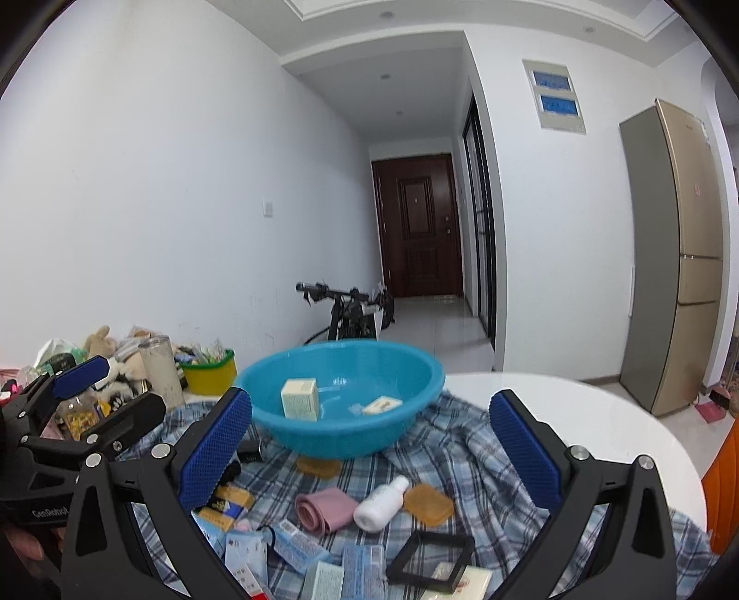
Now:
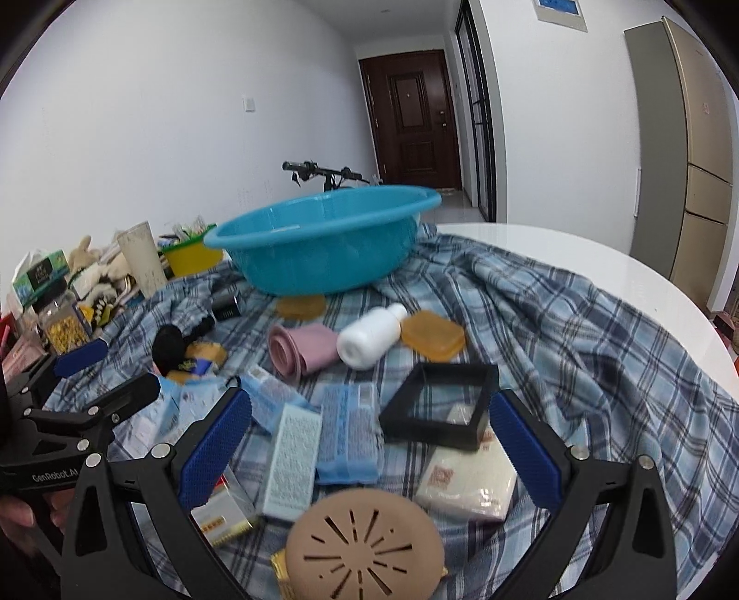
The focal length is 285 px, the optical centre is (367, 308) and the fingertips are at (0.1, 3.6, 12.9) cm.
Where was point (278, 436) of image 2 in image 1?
[314, 582]
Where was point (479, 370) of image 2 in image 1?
[461, 539]
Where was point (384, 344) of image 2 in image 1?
[390, 514]
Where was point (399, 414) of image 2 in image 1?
[399, 567]
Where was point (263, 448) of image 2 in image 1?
[294, 582]
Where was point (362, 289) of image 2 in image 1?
[371, 453]
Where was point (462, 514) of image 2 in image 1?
out of view
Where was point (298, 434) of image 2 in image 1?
[328, 581]
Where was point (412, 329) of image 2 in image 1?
[412, 500]
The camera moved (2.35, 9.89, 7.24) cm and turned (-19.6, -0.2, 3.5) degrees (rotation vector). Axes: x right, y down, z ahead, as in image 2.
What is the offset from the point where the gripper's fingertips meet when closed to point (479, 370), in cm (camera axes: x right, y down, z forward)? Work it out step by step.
Same point in image 1: (461, 539)
Lens distortion: too large to triangulate
Depth ≈ 19.3 cm
Right of the camera ≈ 8.2 cm
Down from the camera ≈ 4.5 cm
From the fingertips = (right, down, depth) − fingertips = (8.2, 4.5, 19.3) − (0.1, 3.6, 12.9) = (8.1, 0.9, 6.4) cm
Would closing now pinch that exact spot? no
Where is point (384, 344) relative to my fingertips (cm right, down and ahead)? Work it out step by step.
Same point in image 1: (390, 514)
Lens distortion: too large to triangulate
Depth ≈ 24.1 cm
Right of the camera = (x − centre x) × depth / focal length = (384 − 367) × 24.1 / 285 = 1.4 cm
Down from the camera = (y − centre y) × depth / focal length = (344 − 308) × 24.1 / 285 = 3.0 cm
From the fingertips = (right, down, depth) − fingertips = (1.4, 3.0, 24.1) − (0.1, 3.6, 12.9) = (1.3, -0.6, 11.2) cm
Would closing now pinch that exact spot? no
